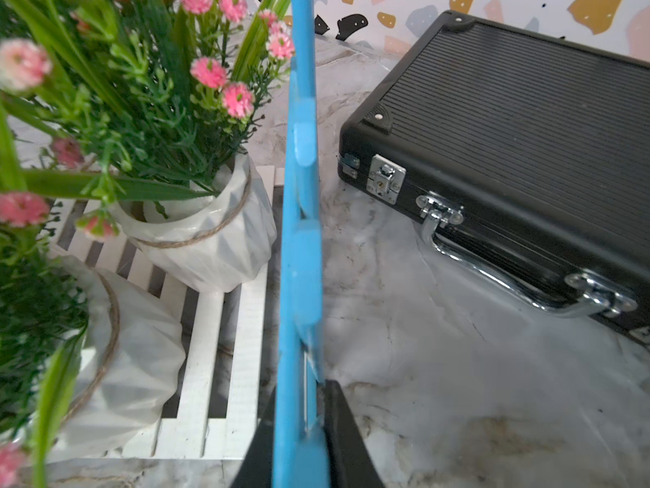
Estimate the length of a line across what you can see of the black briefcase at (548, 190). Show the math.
Actual span ≈ 22.2 cm
Opposite edges: (505, 305), (601, 50)
Span in pixels = √((601 − 505)² + (305 − 50)²) = 272 px
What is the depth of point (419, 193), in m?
0.210
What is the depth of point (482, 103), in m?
0.221
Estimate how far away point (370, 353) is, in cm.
20.0
